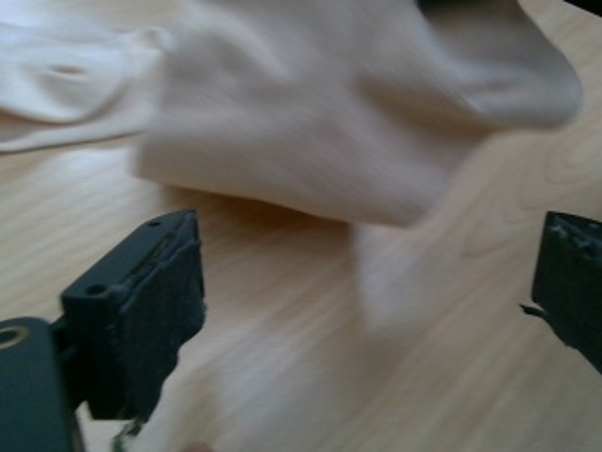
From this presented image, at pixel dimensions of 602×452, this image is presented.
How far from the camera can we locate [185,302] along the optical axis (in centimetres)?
8.8

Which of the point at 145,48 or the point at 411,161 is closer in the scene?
the point at 411,161

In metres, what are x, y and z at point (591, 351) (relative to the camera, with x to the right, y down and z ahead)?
(0.059, 0.025, 0.078)

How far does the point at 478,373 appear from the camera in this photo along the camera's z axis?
0.127m

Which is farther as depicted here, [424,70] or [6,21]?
[6,21]

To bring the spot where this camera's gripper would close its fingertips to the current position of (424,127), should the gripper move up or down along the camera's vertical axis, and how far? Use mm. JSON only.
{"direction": "up", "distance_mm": 32}

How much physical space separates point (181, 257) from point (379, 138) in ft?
0.184

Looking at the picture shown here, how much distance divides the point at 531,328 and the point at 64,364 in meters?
0.141

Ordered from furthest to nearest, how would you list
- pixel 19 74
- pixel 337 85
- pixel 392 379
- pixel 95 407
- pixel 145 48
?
1. pixel 145 48
2. pixel 19 74
3. pixel 392 379
4. pixel 337 85
5. pixel 95 407

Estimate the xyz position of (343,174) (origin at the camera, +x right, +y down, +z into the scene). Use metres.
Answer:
(0.012, -0.014, 0.110)

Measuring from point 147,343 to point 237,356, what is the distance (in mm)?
54

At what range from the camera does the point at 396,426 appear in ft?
0.374

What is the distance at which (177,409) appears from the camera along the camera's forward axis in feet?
0.369

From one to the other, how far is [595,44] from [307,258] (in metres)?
0.342

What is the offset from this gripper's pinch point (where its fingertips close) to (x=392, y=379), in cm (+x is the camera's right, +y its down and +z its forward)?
(1.1, 3.9, 1.0)

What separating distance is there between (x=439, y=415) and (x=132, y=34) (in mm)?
229

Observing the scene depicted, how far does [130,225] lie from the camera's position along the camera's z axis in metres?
0.151

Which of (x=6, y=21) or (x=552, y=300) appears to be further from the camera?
(x=6, y=21)

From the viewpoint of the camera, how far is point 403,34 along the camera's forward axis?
86 mm

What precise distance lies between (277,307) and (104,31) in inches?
6.69

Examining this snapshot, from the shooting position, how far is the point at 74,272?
0.137 meters

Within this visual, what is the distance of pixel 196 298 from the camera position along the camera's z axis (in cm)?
9.4

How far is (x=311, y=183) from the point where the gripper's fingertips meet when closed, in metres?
0.024

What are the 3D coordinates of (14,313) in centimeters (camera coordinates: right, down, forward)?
(-8.5, 2.6, 12.6)

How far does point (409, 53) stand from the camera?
3.41 inches

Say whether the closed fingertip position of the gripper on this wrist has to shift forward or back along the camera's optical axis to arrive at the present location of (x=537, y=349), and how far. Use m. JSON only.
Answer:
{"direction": "forward", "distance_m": 0.022}

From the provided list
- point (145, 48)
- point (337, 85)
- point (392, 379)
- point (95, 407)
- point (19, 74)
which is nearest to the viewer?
point (95, 407)
